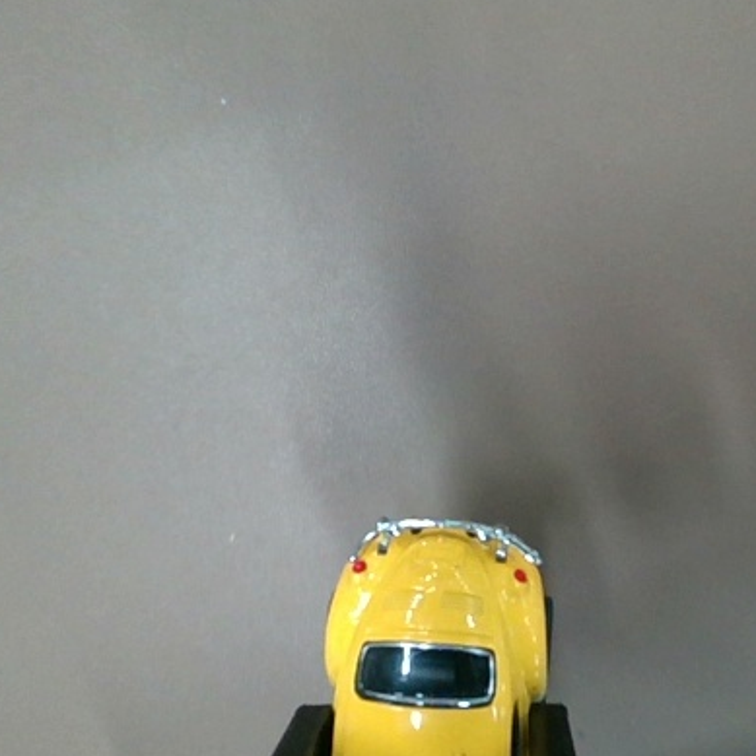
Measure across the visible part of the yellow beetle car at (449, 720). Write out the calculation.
Actual size ≈ 3.8 cm
Endpoints: (333, 720), (529, 720)
Size in pixels = 529 - 333 = 196 px
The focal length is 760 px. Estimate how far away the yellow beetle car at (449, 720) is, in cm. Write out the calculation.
Distance from the camera = focal length · actual size / size in pixels = 760 · 3.8 / 196 = 14.7 cm
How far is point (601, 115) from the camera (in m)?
0.257
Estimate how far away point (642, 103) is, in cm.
25.7
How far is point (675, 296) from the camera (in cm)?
26.4
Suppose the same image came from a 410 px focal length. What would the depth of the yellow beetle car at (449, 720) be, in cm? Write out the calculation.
Distance from the camera = focal length · actual size / size in pixels = 410 · 3.8 / 196 = 7.9 cm
